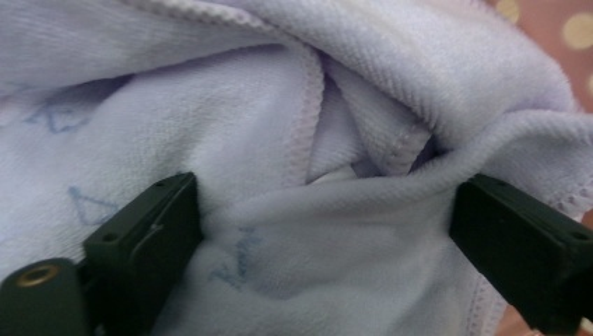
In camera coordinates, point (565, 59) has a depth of 15.0 cm.
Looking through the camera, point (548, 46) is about 14.9 cm away.
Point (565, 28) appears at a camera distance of 15.0 cm.
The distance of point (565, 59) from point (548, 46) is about 1.1 cm.
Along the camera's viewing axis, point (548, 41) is 14.9 cm out.
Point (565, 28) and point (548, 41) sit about 1.0 cm from each other.
